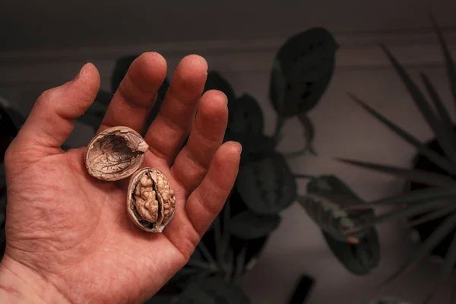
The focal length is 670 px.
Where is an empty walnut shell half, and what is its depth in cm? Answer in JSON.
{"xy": [115, 153], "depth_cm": 44.6}
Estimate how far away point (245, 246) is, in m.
0.543
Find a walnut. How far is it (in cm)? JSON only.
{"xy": [150, 200], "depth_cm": 42.4}
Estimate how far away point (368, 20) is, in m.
0.582
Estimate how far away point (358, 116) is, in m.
0.613
